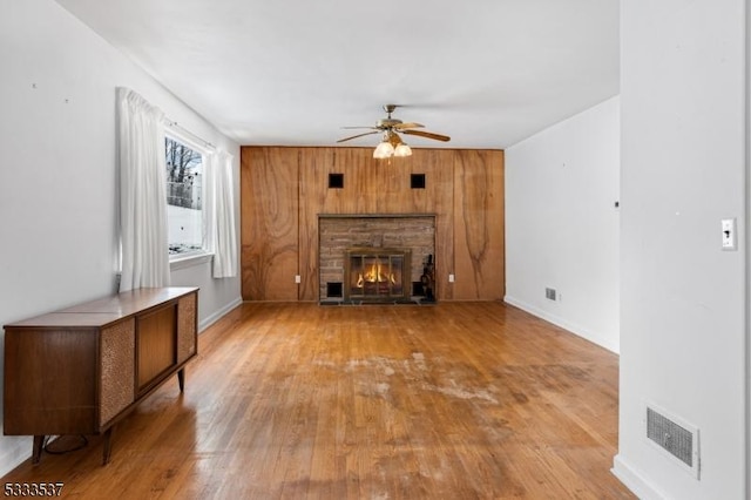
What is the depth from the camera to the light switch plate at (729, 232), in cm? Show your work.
Edges: (728, 218), (729, 250)
Actual span across the view ~ 10.7 cm
Span in pixels = sqrt((729 - 728)**2 + (250 - 218)**2) = 32 px
Focal length ~ 440 px
Depth = focal length * actual span / span in pixels = 440 * 10.7 / 32 = 147.1 cm
